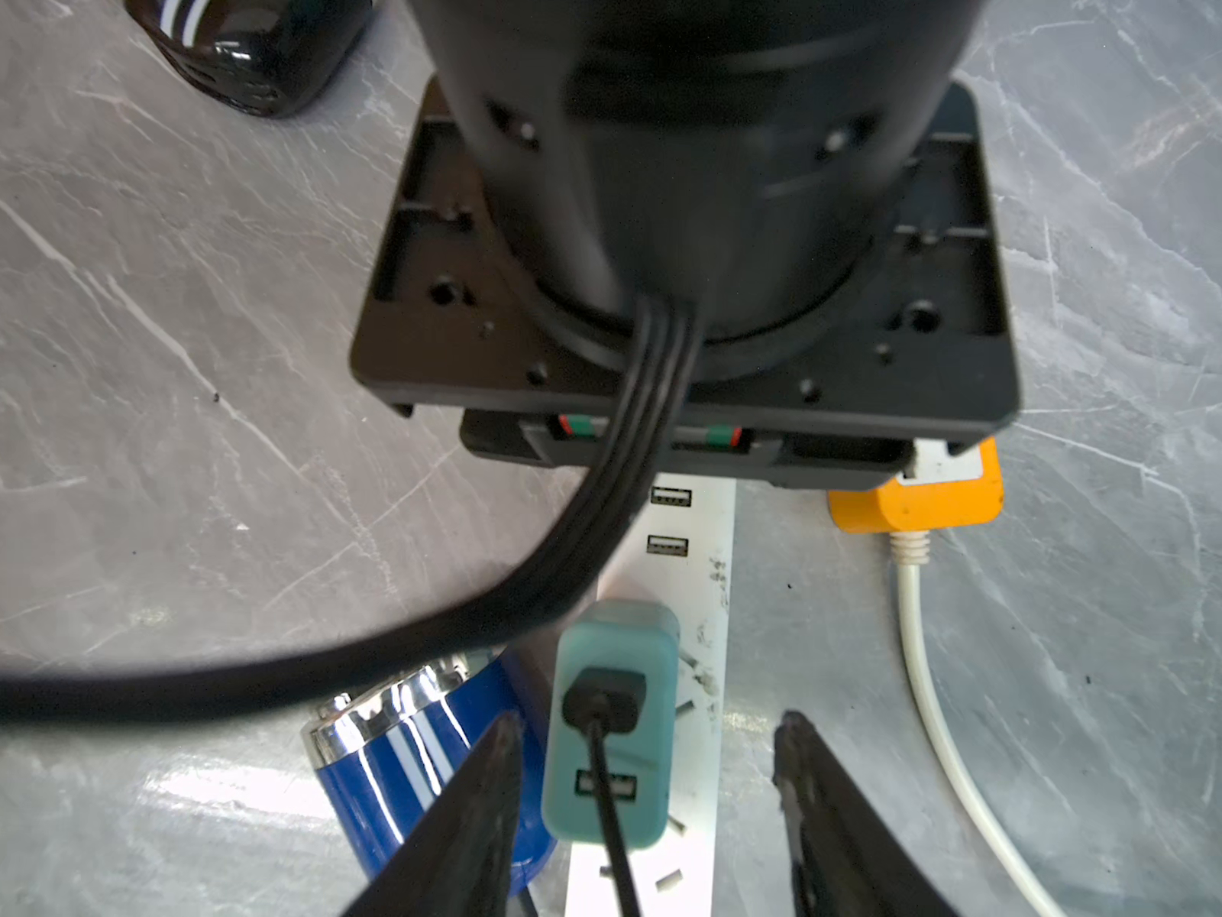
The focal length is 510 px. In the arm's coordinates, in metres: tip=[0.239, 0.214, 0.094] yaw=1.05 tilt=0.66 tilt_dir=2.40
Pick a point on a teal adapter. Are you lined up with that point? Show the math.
Teal adapter: pixel (639, 747)
Spot straight below the gripper: (645, 724)
Offset right in the image ≈ 0.001 m
Offset up in the image ≈ -0.008 m
Image right, in the arm's axes = (cos(yaw), sin(yaw)) = (cos(1.05), sin(1.05)) = (0.498, 0.867)
Image up, in the arm's axes = (-sin(yaw), cos(yaw)) = (-0.867, 0.498)
Move = offset right · image right + offset up · image up = 0.001 · (0.498, 0.867) + (-0.008) · (-0.867, 0.498) = (0.007, -0.003) m
New position = tip + move = (0.239, 0.214) + (0.007, -0.003) = (0.246, 0.211) m
Length of the move = √(0.007² + (-0.003)²) = 0.008 m
Lined up (within 0.02 m)? 0.008 < 0.02, so yes
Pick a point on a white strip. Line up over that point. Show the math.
White strip: pixel (699, 555)
Spot straight below the gripper: (645, 724)
Offset right in the image ≈ 0.025 m
Offset up in the image ≈ 0.031 m
Image right, in the arm's axes = (cos(yaw), sin(yaw)) = (cos(1.05), sin(1.05)) = (0.498, 0.867)
Image up, in the arm's axes = (-sin(yaw), cos(yaw)) = (-0.867, 0.498)
Move = offset right · image right + offset up · image up = 0.025 · (0.498, 0.867) + 0.031 · (-0.867, 0.498) = (-0.014, 0.037) m
New position = tip + move = (0.239, 0.214) + (-0.014, 0.037) = (0.225, 0.251) m
Length of the move = √((-0.014)² + 0.037²) = 0.040 m
Lined up before moving (within 0.02 m)? 0.040 ≥ 0.02, so no
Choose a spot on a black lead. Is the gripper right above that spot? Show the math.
Black lead: pixel (608, 795)
Spot straight below the gripper: (645, 724)
Offset right in the image ≈ -0.008 m
Offset up in the image ≈ -0.009 m
Image right, in the arm's axes = (cos(yaw), sin(yaw)) = (cos(1.05), sin(1.05)) = (0.498, 0.867)
Image up, in the arm's axes = (-sin(yaw), cos(yaw)) = (-0.867, 0.498)
Move = offset right · image right + offset up · image up = -0.008 · (0.498, 0.867) + (-0.009) · (-0.867, 0.498) = (0.004, -0.011) m
New position = tip + move = (0.239, 0.214) + (0.004, -0.011) = (0.243, 0.203) m
Length of the move = √(0.004² + (-0.011)²) = 0.012 m
Lined up (within 0.02 m)? 0.012 < 0.02, so yes
